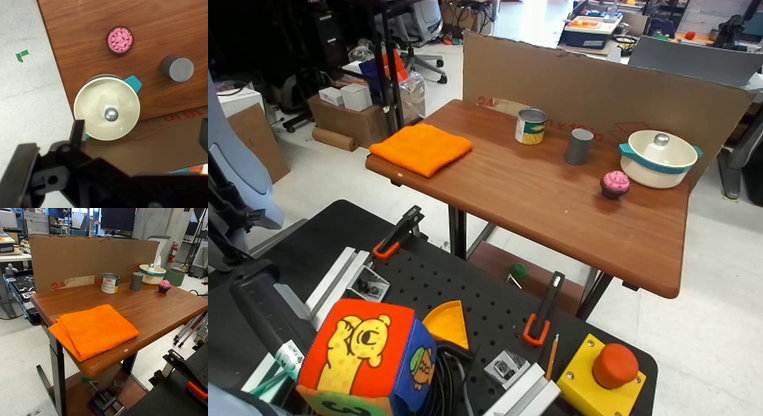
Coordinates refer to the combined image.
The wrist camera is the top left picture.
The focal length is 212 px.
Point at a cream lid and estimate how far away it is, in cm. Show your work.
Pixel: (106, 95)
Edge pixels: (73, 106), (140, 107)
Span in pixels = √((140 - 73)² + (107 - 106)²) = 67 px
Real span ≈ 12.3 cm
Distance = focal length × real span / span in pixels = 212 × 12.3 / 67 = 38.9 cm
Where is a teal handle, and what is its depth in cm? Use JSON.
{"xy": [133, 83], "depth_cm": 38.8}
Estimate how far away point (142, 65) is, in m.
0.430
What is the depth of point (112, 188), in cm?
8.0
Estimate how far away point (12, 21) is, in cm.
111.5
